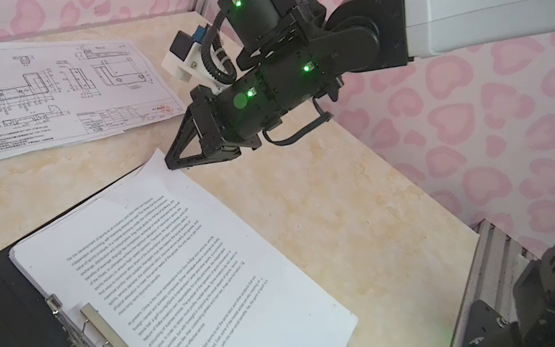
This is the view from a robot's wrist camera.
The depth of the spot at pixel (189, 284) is 0.390 meters.
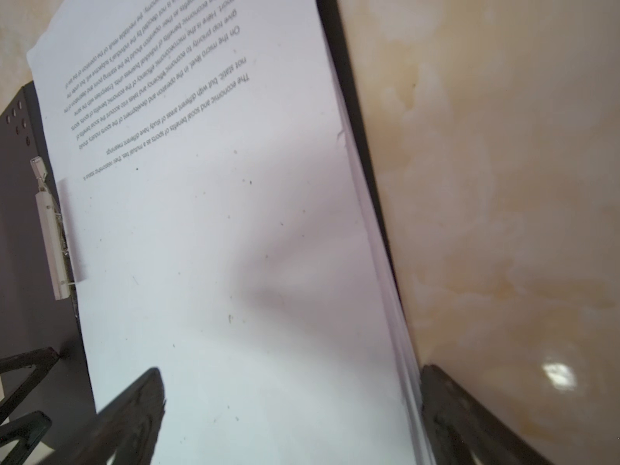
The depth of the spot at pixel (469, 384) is 0.093 meters.
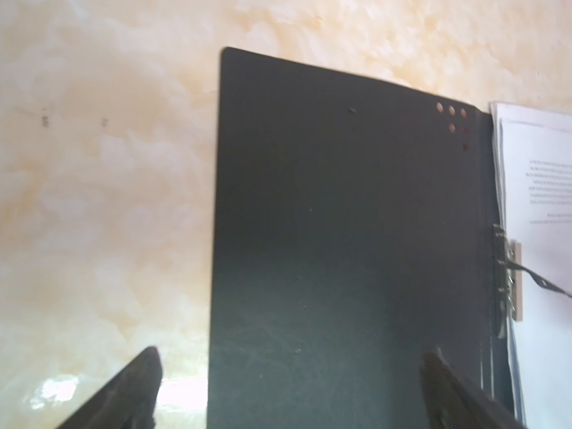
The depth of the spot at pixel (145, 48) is 0.162 meters.
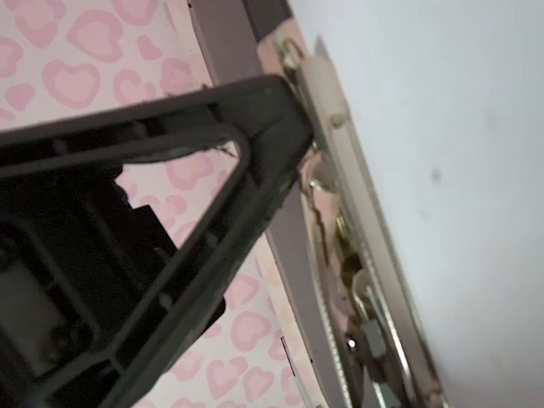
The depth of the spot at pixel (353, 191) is 0.080 meters.
